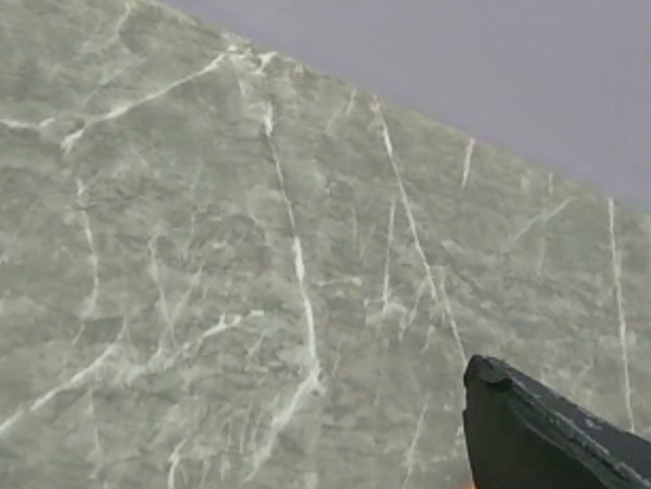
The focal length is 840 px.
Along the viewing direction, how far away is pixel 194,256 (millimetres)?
The depth is 442 mm.
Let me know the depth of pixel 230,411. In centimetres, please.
It's roughly 39.6 cm from the lens.
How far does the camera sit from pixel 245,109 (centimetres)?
It's roughly 53.7 cm from the lens.
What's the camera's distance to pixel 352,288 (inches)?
Looks like 19.4 in.
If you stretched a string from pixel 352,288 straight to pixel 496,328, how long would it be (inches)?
About 4.3 in.
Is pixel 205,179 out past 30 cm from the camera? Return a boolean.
True
